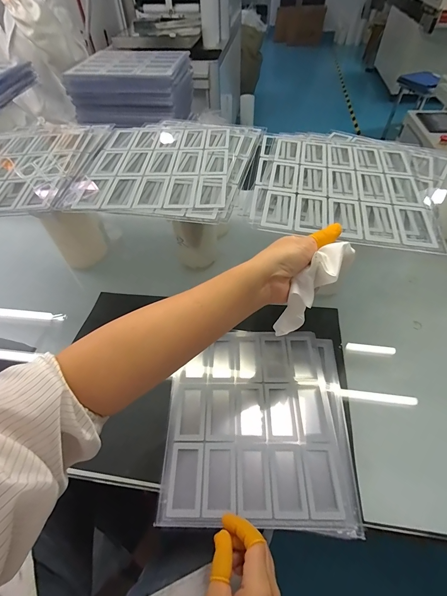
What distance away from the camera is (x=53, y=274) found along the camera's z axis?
983mm

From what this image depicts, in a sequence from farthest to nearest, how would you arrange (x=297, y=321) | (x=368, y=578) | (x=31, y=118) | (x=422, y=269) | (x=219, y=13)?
(x=219, y=13)
(x=31, y=118)
(x=368, y=578)
(x=422, y=269)
(x=297, y=321)

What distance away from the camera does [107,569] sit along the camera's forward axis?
30.60 inches

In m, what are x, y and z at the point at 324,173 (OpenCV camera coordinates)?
(0.157, -0.194, 0.448)

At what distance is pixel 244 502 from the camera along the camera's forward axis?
0.351m

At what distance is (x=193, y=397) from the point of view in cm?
43.6

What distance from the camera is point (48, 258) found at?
93.0cm

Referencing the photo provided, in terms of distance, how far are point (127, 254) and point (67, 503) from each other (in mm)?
520

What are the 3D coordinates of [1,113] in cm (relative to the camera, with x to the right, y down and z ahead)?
(-52.3, -43.4, 67.7)

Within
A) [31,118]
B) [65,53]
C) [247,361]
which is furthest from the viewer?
[31,118]

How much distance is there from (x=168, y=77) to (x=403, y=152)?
0.566 meters

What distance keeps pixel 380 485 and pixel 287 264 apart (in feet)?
2.138

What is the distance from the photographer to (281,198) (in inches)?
16.00

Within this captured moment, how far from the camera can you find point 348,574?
1018 millimetres

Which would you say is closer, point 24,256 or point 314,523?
point 314,523

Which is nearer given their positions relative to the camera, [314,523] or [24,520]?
[24,520]

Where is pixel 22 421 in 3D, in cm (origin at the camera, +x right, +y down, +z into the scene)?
(-14.0, 8.7, 20.1)

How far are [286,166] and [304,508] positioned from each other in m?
0.479

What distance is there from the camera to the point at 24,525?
0.606 ft

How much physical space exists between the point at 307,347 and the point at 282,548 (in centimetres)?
110.0

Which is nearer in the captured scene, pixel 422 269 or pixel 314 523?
pixel 314 523

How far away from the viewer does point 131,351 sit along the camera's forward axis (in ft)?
0.841

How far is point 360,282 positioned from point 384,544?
0.964 meters
